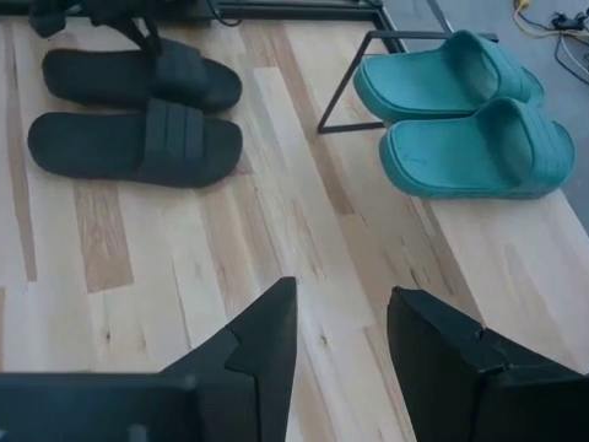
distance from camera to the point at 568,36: 2614 millimeters.
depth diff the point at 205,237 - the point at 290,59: -171 millimeters.
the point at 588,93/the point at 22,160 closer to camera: The point at 22,160.
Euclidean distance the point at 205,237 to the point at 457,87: 346 millimeters.
